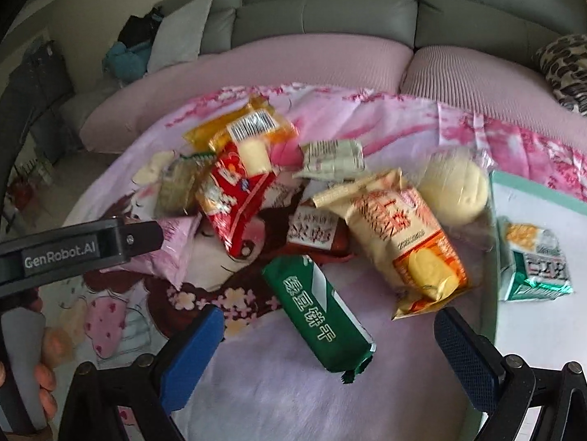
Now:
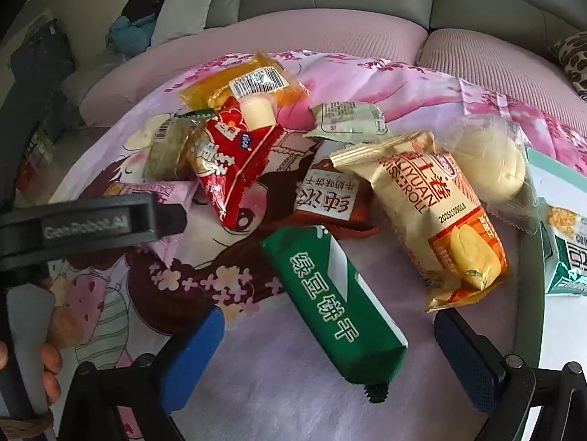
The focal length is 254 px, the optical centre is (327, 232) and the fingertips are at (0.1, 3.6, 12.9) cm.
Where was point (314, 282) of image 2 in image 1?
[302, 299]
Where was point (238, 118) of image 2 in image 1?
[237, 161]
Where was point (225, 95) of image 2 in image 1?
[224, 139]
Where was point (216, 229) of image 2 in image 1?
[223, 258]
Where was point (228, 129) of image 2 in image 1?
[230, 175]
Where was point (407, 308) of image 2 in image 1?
[378, 316]
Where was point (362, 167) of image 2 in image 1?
[337, 206]
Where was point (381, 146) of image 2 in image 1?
[356, 186]
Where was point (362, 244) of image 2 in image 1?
[345, 266]
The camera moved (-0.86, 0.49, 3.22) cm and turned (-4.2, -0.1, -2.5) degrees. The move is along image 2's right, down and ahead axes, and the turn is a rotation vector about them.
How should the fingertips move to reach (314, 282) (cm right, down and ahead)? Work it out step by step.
Match in image 1: (302, 299)
Lens distortion: small
With the camera's turn undone = (302, 299) rotated by (4.2, 0.1, 2.5) degrees = (300, 278)
Shift in x = 300 - 314 = -14 px
Pixels from centre = 300 - 327 = -27 px
Depth = (focal length * move right - pixels from centre * move ahead) / shift = (254 * (-0.86) - (-27) * 3.22) / (-14) = (-218.44 - (-86.94)) / (-14) = -131.5 / (-14) = 9.4 cm
Right of the camera = (x - centre x) * depth / focal length = (314 - 327) * 9.4 / 254 = -0.5 cm
Down from the camera = (y - centre y) * depth / focal length = (282 - 232) * 9.4 / 254 = 1.9 cm
From the fingertips = (right, down, depth) - fingertips = (-0.5, 1.9, 9.4) - (0.1, 3.6, 12.9) = (-0.6, -1.7, -3.5) cm
Is that point where the fingertips would close? no
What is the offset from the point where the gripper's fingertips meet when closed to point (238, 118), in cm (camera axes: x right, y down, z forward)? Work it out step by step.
Match in image 1: (237, 161)
Lens distortion: too large to triangulate
Depth: about 15.0 cm
Right of the camera: about -5.9 cm
Down from the camera: about -7.6 cm
From the fingertips = (right, down, depth) - fingertips = (-5.9, -7.6, 15.0) - (0.1, 3.6, 12.9) = (-6.0, -11.2, 2.1) cm
Is that point where the fingertips would close? no
